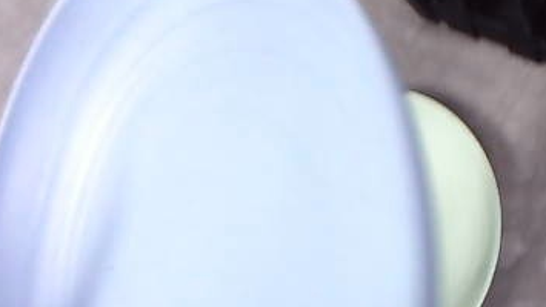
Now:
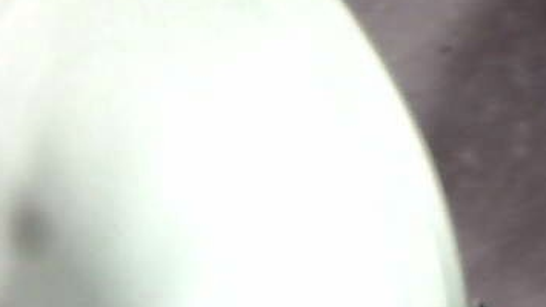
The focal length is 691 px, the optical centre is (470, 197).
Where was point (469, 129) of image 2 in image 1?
hidden
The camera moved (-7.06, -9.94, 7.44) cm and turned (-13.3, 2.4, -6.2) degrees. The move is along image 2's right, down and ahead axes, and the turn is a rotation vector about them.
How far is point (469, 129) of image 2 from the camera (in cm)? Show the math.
Same point in image 1: hidden, so can't triangulate
Estimated depth ≈ 38.7 cm
